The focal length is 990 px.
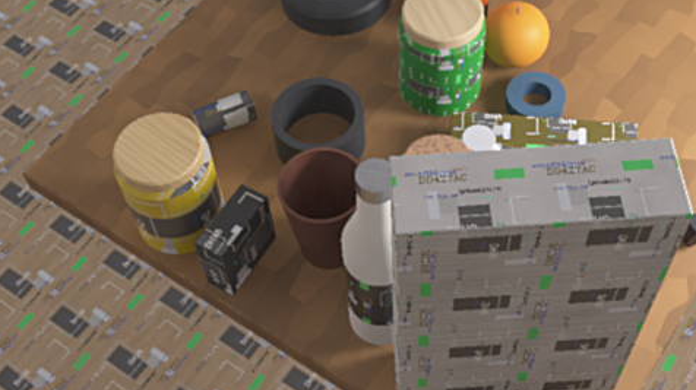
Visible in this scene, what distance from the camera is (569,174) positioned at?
2.059 feet

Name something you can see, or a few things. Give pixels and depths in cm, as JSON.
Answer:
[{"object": "jar", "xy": [440, 48], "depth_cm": 94.9}, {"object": "cup", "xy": [319, 197], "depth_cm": 94.5}]

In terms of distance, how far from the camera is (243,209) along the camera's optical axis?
0.899 meters

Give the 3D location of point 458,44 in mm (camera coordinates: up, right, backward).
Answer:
(144, 106, -947)

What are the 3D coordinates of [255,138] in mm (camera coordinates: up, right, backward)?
(60, -97, -1037)

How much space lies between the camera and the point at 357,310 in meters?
0.861

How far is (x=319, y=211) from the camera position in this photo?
0.959 meters

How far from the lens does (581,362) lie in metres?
0.792

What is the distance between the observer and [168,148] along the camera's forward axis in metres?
0.883

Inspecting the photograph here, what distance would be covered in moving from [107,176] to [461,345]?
0.447 meters

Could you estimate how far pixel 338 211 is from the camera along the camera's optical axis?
959 millimetres

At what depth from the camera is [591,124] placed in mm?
981

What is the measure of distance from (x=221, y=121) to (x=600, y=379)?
453 millimetres
